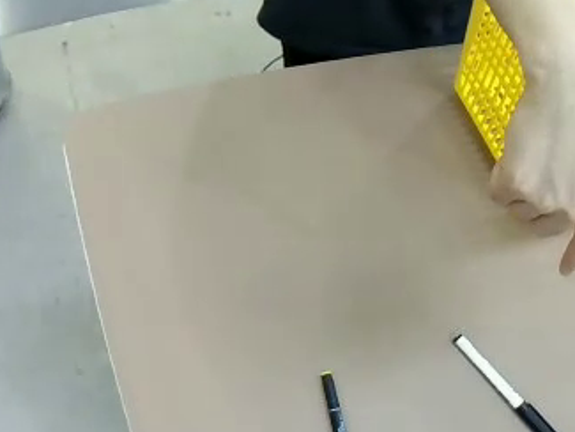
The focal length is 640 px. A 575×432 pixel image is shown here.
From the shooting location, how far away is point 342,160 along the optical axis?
658mm

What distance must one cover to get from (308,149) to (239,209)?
0.334ft

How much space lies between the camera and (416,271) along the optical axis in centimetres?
60.8

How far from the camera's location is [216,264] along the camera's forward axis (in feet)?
1.919

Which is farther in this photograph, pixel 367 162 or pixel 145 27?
pixel 145 27

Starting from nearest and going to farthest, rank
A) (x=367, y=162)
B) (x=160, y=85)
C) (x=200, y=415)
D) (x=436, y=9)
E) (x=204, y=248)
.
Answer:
1. (x=200, y=415)
2. (x=204, y=248)
3. (x=367, y=162)
4. (x=436, y=9)
5. (x=160, y=85)

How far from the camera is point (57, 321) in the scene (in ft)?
4.672

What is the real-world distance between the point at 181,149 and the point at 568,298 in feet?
1.396

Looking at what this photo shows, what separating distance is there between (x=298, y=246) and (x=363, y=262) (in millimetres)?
64

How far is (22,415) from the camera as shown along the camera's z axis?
51.54 inches

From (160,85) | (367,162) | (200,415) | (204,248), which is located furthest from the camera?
(160,85)

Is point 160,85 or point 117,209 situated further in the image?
point 160,85

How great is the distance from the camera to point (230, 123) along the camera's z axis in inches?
26.06

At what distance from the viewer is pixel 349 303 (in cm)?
58.3

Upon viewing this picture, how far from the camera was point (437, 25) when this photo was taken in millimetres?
789

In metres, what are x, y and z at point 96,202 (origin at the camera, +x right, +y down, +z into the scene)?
(-0.184, -0.015, 0.600)

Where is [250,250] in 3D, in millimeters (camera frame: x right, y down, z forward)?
(-35, 32, 596)

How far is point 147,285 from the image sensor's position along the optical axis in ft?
1.860

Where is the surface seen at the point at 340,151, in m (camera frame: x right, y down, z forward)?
(0.055, -0.067, 0.663)

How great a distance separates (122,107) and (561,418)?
1.780 feet

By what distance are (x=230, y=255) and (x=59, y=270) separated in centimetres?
102.9

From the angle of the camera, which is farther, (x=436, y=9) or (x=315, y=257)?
(x=436, y=9)

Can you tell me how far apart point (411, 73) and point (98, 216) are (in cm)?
38.8
